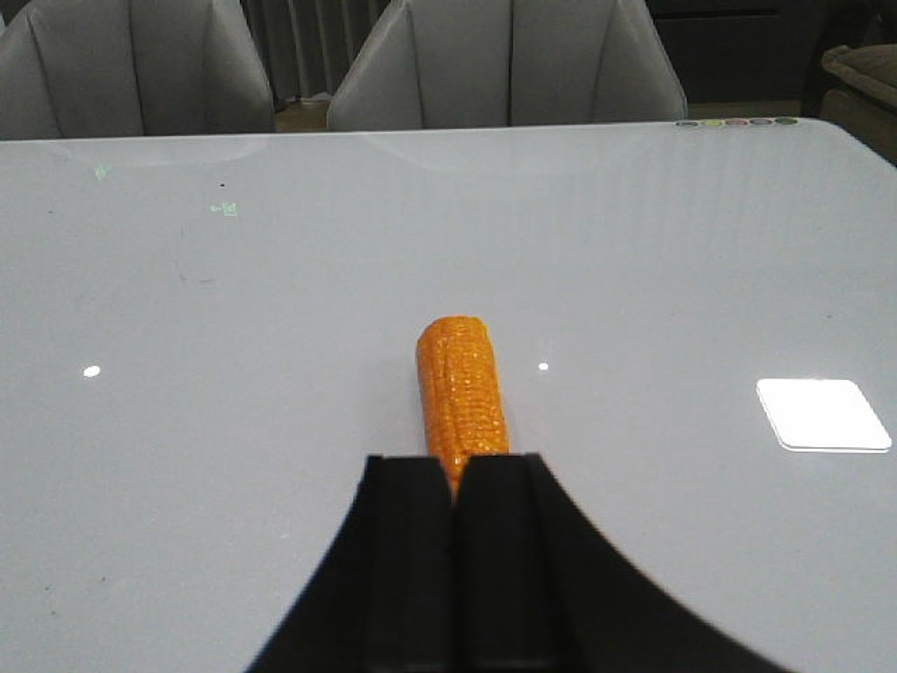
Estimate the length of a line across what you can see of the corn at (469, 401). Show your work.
Real size ≈ 3.8 cm
Endpoints: (424, 409), (500, 396)
Size in the image = √((500 − 424)² + (409 − 396)²) = 77 px
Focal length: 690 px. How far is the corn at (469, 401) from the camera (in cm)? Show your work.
Distance = focal length × real size ÷ size in the image = 690 × 3.8 ÷ 77 = 34.1 cm
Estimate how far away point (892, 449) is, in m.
0.347
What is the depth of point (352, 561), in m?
0.089
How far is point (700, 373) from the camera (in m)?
0.406
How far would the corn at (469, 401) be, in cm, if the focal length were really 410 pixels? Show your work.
Distance = focal length × real size ÷ size in the image = 410 × 3.8 ÷ 77 = 20.2 cm
